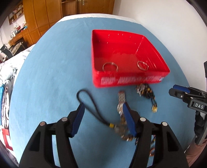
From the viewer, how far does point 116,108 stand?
0.630ft

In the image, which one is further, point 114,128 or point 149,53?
point 149,53

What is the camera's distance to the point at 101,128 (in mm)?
165

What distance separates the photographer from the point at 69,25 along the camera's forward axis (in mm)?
438

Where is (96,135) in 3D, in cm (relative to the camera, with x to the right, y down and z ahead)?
(-1.5, 11.6, 15.4)

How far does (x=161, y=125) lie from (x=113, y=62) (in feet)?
0.780

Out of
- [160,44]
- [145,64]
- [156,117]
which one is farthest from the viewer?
[160,44]

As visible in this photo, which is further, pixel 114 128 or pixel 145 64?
pixel 145 64

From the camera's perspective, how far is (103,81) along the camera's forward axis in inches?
7.54

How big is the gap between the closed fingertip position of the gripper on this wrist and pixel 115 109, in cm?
7.2

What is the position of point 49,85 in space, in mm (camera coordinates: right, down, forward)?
(-163, 0, 202)

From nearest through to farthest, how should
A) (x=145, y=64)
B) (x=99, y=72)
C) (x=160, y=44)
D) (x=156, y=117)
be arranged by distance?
(x=99, y=72)
(x=156, y=117)
(x=145, y=64)
(x=160, y=44)

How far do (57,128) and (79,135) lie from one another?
12.1cm

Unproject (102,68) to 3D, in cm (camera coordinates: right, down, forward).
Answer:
(-0.2, -5.1, 24.3)

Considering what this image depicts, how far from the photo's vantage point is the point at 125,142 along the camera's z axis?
149mm

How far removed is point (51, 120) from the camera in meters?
0.157

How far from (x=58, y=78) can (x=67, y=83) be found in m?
0.040

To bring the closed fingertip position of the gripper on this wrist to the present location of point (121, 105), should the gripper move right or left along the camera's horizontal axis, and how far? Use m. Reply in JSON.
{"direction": "right", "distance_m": 0.046}

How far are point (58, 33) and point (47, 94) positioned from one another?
1.338ft

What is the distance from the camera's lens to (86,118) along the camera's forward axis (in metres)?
0.172

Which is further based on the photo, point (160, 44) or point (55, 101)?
point (160, 44)

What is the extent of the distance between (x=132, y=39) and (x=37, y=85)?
1.426 feet

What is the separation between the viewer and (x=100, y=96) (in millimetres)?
203

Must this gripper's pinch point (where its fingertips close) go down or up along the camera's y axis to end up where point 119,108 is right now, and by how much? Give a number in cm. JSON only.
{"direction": "down", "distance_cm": 2.4}

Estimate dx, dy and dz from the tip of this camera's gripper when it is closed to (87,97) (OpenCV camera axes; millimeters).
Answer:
(-40, -3, 67)

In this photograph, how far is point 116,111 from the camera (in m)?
0.188

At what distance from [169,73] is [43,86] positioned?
1.711 feet
